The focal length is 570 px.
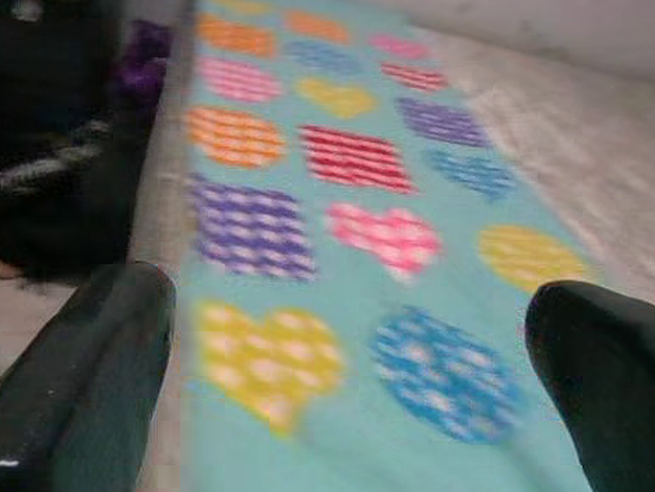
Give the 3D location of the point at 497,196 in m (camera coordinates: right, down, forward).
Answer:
(0.226, -0.066, 0.758)

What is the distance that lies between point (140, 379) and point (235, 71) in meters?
0.816

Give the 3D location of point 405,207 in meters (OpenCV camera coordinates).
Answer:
(0.091, -0.045, 0.669)

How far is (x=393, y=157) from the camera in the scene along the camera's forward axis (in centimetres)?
77.0

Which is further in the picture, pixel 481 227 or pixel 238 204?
pixel 481 227

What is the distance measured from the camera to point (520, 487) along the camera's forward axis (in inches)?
15.32

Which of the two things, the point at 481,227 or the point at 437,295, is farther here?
the point at 481,227

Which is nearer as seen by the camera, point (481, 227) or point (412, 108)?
point (481, 227)

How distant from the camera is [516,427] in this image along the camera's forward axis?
43.5 cm

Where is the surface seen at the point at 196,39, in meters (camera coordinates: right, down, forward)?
(-0.208, -0.325, 0.896)

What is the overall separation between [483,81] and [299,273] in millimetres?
811

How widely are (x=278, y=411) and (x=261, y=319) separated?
9.1 cm

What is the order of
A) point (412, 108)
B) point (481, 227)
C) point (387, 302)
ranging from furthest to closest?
point (412, 108)
point (481, 227)
point (387, 302)

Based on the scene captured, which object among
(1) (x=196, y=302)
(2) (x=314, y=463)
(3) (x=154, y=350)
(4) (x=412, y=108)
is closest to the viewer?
(3) (x=154, y=350)

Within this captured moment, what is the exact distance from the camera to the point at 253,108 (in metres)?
0.766

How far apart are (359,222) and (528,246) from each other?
21.2 centimetres

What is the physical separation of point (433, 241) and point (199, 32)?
1.797 ft

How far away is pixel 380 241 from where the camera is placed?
0.601m

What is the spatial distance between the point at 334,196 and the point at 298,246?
11.5 centimetres

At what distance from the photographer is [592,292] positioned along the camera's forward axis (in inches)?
3.53

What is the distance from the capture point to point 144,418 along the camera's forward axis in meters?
0.085

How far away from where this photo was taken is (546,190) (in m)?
0.817

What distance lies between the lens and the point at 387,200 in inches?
26.49
